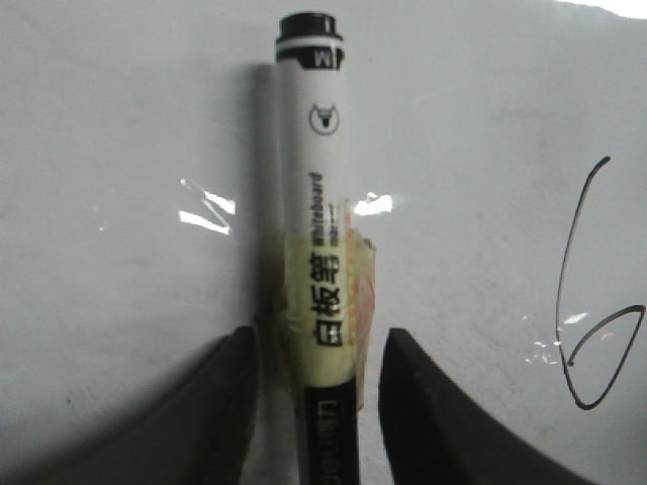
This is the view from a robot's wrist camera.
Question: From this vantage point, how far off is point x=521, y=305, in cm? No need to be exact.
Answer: 18 centimeters

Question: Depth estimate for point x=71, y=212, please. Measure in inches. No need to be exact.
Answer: 4 inches

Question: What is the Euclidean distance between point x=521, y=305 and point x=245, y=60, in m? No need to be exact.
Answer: 0.13 meters

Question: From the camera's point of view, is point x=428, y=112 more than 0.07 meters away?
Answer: yes

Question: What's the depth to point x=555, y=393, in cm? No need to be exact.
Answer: 19 centimeters

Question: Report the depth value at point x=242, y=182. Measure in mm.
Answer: 123 millimeters

